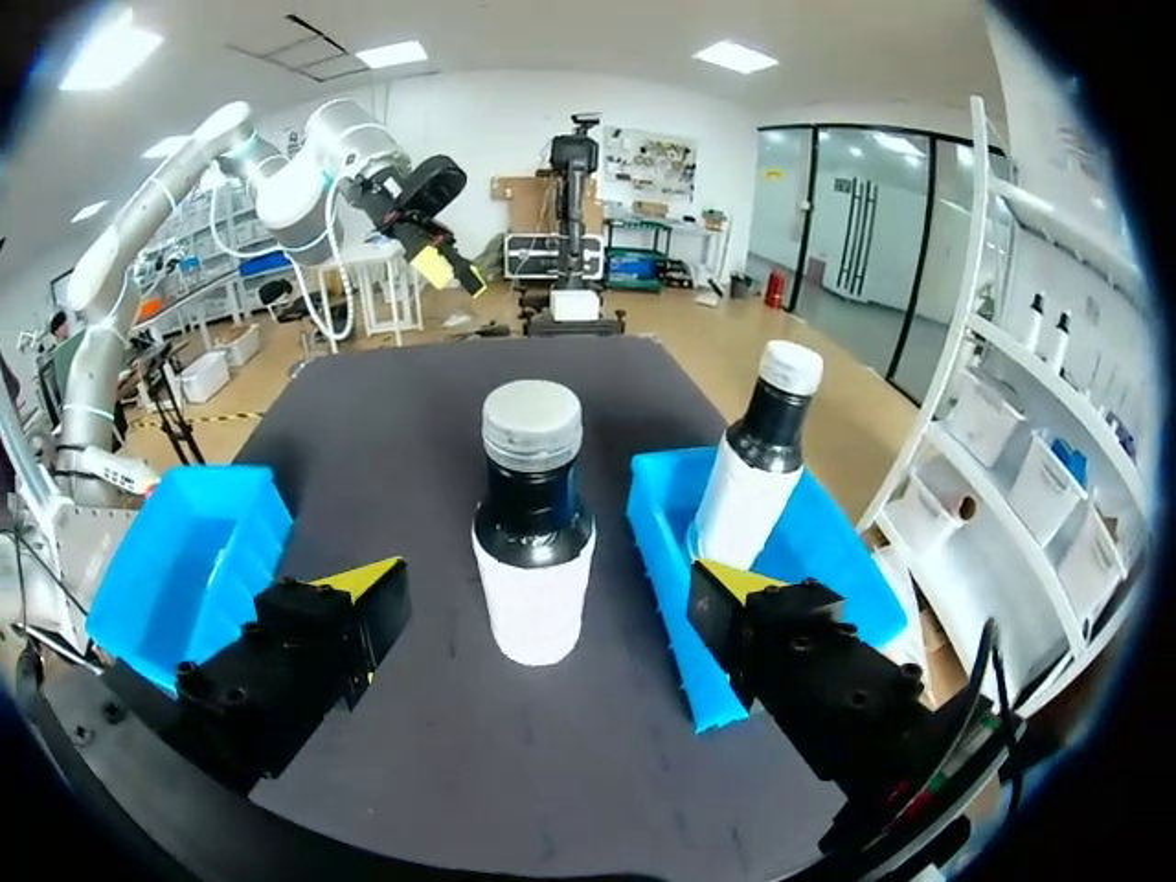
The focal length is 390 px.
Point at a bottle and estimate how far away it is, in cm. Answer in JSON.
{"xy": [533, 522], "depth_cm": 16.4}
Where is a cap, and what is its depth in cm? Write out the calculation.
Pixel: (533, 418)
Edges: (482, 426), (581, 426)
Span in pixels = 581 - 482 = 99 px
Physical span ≈ 3.8 cm
Distance from the camera = focal length × physical span / span in pixels = 390 × 3.8 / 99 = 15.0 cm
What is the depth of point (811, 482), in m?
0.30
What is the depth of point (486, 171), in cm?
330.0
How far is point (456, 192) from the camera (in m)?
0.38
